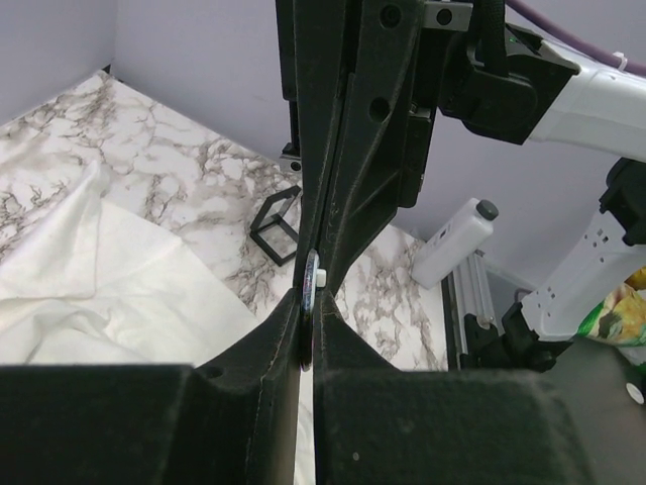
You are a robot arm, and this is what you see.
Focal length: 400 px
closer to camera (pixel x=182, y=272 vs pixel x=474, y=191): pixel x=182, y=272
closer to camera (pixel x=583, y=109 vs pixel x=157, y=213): pixel x=583, y=109
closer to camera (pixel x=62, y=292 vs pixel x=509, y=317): pixel x=62, y=292
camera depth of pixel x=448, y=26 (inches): 6.2
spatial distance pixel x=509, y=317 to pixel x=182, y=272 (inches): 18.4
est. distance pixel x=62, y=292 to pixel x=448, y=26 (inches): 16.6
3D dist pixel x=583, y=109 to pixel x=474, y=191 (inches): 20.7
